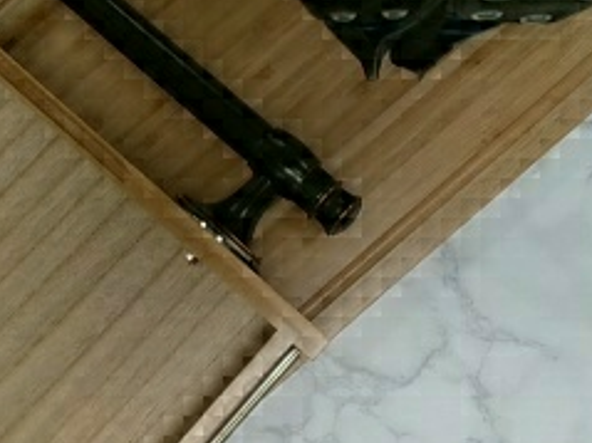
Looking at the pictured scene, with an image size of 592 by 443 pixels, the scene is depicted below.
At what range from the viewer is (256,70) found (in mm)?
440

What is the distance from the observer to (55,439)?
0.414 m

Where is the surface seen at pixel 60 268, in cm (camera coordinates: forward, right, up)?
(42.5, -13.3, -2.7)

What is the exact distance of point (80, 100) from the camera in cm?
44.4

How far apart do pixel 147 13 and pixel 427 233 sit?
0.206 metres

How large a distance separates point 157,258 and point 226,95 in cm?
10.5

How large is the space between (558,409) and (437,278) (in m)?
0.096

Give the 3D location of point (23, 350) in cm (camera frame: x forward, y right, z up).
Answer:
(42.1, -15.2, -7.2)

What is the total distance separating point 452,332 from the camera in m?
0.440

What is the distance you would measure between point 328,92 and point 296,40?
0.119 feet

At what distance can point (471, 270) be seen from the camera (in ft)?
1.454

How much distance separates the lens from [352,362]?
44.0 cm

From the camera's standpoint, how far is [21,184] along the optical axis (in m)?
0.431

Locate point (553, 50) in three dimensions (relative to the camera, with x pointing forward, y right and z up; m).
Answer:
(0.436, 0.143, 0.095)

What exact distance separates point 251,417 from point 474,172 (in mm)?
186

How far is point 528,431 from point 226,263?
0.210 meters

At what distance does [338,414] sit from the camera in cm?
43.6

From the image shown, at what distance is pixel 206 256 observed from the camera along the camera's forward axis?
0.337m
